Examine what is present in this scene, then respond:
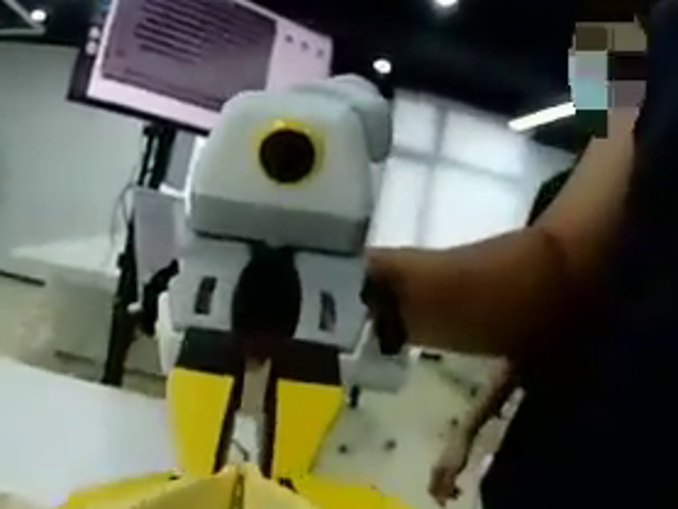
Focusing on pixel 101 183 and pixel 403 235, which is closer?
pixel 101 183

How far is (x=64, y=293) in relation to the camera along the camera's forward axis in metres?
2.20

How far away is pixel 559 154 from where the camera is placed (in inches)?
214.94

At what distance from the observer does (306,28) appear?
118.4 centimetres

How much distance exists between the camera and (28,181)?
14.073 feet

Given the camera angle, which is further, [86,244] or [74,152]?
[74,152]

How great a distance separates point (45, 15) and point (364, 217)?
5.10 m

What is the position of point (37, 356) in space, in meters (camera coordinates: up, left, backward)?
(-0.565, 1.596, -2.393)

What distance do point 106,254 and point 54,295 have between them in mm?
510

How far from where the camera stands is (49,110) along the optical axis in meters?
4.31

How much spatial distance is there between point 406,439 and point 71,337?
77.60 inches

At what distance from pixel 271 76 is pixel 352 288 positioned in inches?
40.01

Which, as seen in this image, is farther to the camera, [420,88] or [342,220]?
[420,88]

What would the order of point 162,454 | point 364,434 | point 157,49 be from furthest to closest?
1. point 364,434
2. point 157,49
3. point 162,454

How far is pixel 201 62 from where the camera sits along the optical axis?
990 millimetres

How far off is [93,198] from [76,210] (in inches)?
8.19

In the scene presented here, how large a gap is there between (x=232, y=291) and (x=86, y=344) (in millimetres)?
2391

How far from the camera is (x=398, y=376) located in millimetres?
2824

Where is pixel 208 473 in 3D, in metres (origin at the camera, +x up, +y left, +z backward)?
(-0.058, 0.032, -0.124)

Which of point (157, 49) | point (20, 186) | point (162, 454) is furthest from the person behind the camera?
point (20, 186)

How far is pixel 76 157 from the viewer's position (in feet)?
14.40

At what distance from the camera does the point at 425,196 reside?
16.943 ft

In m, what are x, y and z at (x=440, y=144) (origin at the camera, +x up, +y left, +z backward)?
(1.110, -1.069, -5.183)
